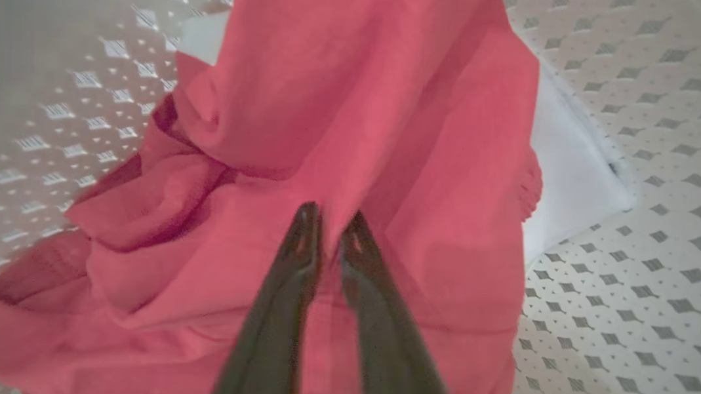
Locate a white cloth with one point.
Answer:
(569, 164)

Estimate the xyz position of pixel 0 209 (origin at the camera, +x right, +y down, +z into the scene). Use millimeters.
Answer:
(-107, 4, 90)

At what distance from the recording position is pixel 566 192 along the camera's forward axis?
0.18 m

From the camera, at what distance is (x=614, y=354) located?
13.8 centimetres

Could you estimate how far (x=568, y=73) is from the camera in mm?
133

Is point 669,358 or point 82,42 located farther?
point 669,358

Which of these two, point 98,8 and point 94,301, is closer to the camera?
point 98,8

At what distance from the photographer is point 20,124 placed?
80 millimetres

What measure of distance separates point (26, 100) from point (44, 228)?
0.182 feet

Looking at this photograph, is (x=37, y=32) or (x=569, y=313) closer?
(x=37, y=32)

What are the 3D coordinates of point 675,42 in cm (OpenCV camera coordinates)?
(10.5, -4.9, 9.8)

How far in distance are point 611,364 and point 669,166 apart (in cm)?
8.6

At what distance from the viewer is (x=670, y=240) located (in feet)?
0.45

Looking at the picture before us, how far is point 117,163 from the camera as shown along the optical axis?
0.386 ft

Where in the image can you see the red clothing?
[341, 78]

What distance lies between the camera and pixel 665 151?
5.01 inches

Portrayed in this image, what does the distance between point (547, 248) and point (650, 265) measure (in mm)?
51

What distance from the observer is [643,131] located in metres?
0.13
